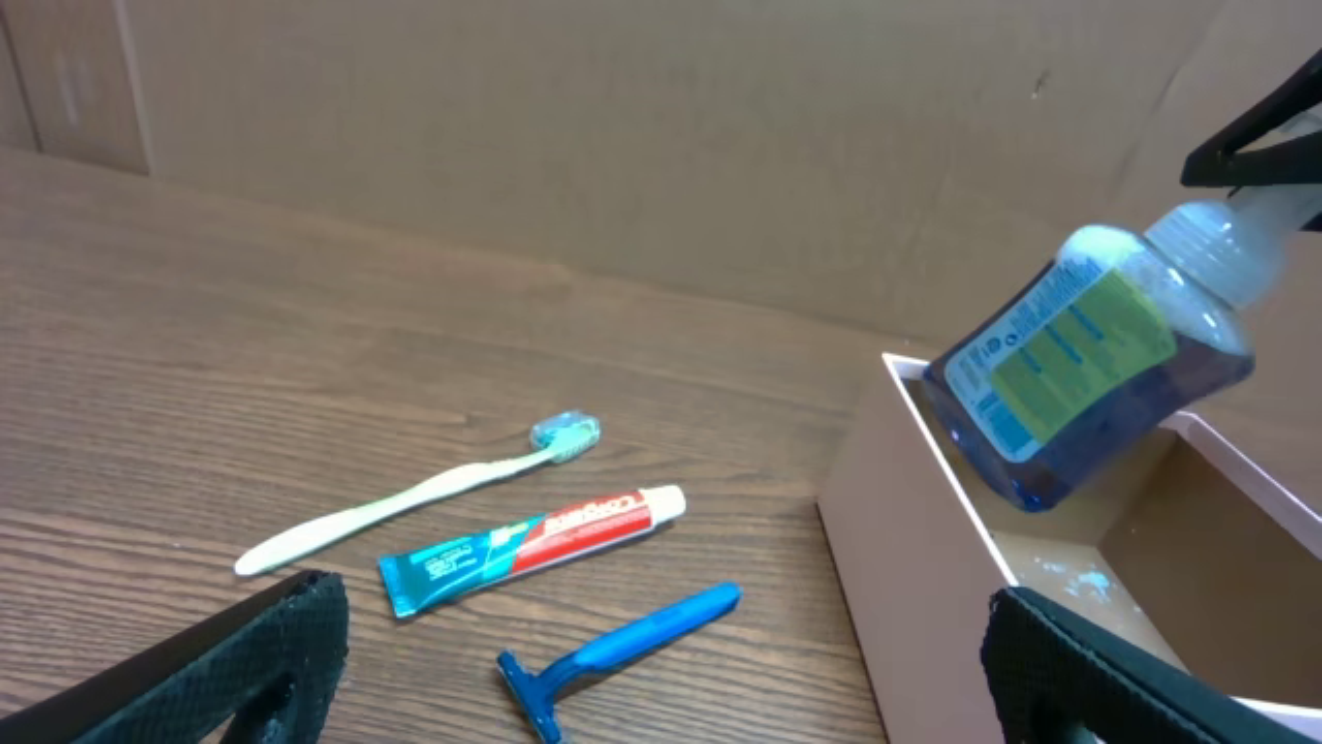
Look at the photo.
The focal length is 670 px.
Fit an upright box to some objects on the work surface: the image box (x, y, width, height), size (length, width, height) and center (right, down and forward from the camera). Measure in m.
- toothpaste tube: [378, 486, 308, 132], [0.141, 0.025, 0.019], [-0.051, 0.080, 0.308] m

